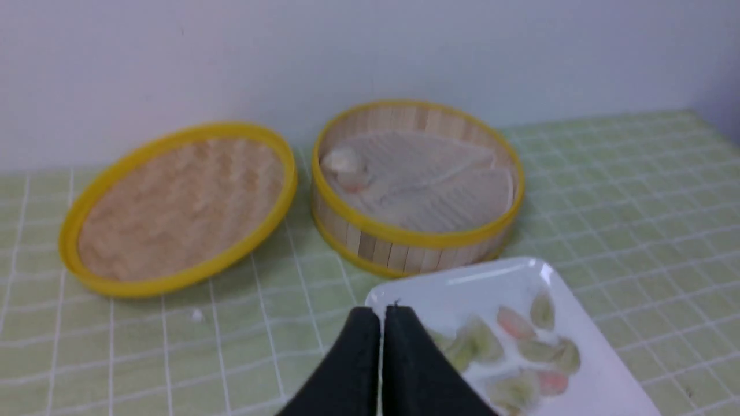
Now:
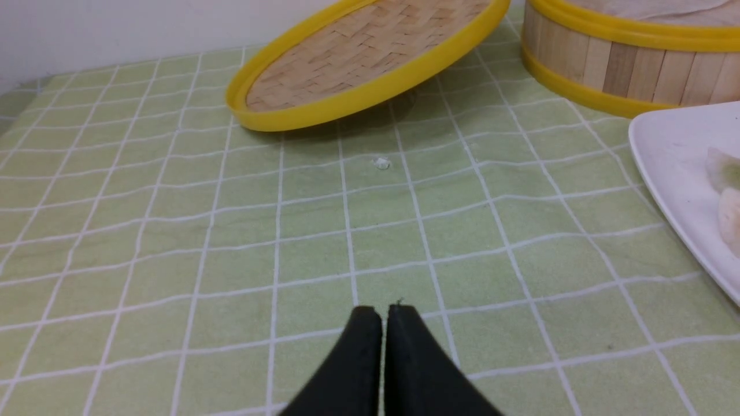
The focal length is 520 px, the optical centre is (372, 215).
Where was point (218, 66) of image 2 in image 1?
[45, 195]
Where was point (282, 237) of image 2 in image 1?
[114, 396]
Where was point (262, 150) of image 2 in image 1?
[94, 301]
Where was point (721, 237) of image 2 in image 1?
hidden
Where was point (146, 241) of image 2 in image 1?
out of view
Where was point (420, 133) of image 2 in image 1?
[228, 285]
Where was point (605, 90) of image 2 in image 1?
[359, 255]
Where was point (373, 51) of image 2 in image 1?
[192, 200]
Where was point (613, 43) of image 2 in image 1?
[361, 231]
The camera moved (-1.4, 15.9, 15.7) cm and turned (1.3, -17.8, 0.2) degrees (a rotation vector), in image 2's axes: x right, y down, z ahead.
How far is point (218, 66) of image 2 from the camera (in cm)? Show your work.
Same point in image 1: (45, 195)
Lens distortion: small
Corrected for the turn = (45, 195) rotated by (-1.3, 17.8, -0.2) degrees = (239, 209)
Disparity in y = 209 − 66 = 143 px
Pixels from centre = 209 − 215 = -6 px
Depth = (focal length × move down − pixels from centre × move ahead) / disparity = (520 × 15.9 − (-6) × 15.7) / 143 = (8268 − (-94.2)) / 143 = 8362.2 / 143 = 58.5 cm
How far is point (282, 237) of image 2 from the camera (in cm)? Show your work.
Same point in image 1: (114, 396)
Lens distortion: small
Corrected for the turn = (114, 396) rotated by (-1.3, 17.8, -0.2) degrees = (293, 392)
Disparity in y = 392 − 237 = 155 px
Pixels from centre = 392 − 215 = 177 px
Depth = (focal length × move down − pixels from centre × move ahead) / disparity = (520 × 15.9 − 177 × 15.7) / 155 = (8268 − 2778.9) / 155 = 5489.1 / 155 = 35.4 cm
